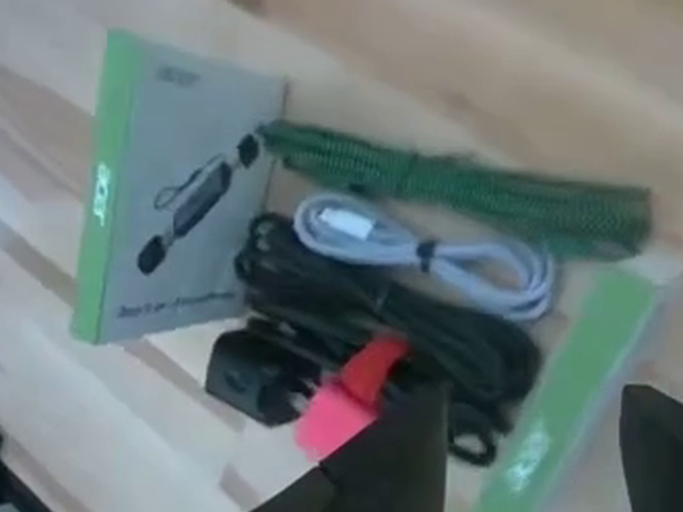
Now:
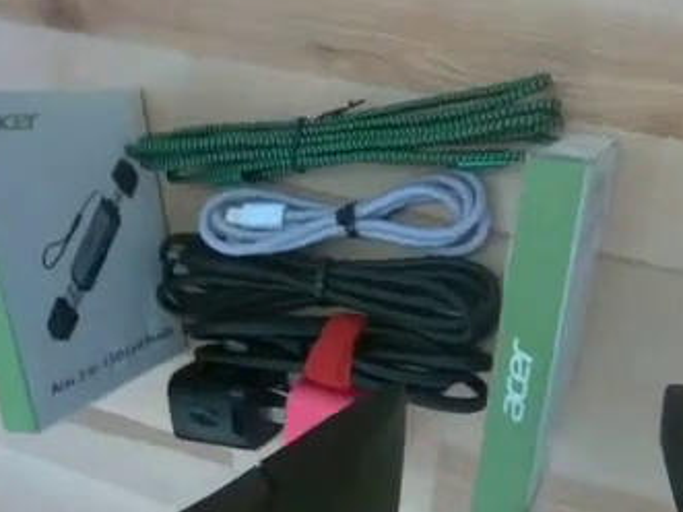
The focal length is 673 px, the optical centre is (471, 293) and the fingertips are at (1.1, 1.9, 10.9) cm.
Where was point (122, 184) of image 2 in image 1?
[243, 155]
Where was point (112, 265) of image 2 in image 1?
[208, 222]
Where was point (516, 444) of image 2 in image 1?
out of view
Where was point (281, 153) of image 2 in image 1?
[390, 178]
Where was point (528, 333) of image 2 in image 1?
[554, 415]
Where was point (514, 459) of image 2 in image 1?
out of view
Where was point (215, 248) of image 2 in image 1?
[301, 239]
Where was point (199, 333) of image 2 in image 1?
[258, 306]
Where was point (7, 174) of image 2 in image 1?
[157, 118]
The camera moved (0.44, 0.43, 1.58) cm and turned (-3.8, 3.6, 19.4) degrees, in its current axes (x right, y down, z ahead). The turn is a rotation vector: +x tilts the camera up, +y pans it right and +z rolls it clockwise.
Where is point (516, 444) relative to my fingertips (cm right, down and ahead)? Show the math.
Match in image 1: out of view, so can't triangulate
Depth by eye ≈ 17.8 cm
Right of the camera = (x - centre x) * depth / focal length = (516 - 471) * 17.8 / 673 = 1.2 cm
Down from the camera = (y - centre y) * depth / focal length = (444 - 293) * 17.8 / 673 = 4.0 cm
Offset = (right, down, depth) - fingertips = (1.2, 4.0, 17.8) - (1.1, 1.9, 10.9) = (0.1, 2.1, 6.9) cm
Between the fingers? no
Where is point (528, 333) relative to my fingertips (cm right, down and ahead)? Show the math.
Match in image 1: (554, 415)
Lens distortion: small
Without the rotation = (554, 415) rotated by (3.8, -3.6, -19.4) degrees = (539, 343)
Disparity in x = 539 - 528 = 11 px
Pixels from centre = 539 - 471 = 68 px
Depth = (focal length * move right - pixels from centre * move ahead) / disparity = (673 * 0.44 - 68 * 1.58) / 11 = (296.12 - 107.44) / 11 = 188.68 / 11 = 17.2 cm
Right of the camera = (x - centre x) * depth / focal length = (528 - 471) * 17.2 / 673 = 1.5 cm
Down from the camera = (y - centre y) * depth / focal length = (333 - 293) * 17.2 / 673 = 1.0 cm
Offset = (right, down, depth) - fingertips = (1.5, 1.0, 17.2) - (1.1, 1.9, 10.9) = (0.4, -0.9, 6.3) cm
Between the fingers? no
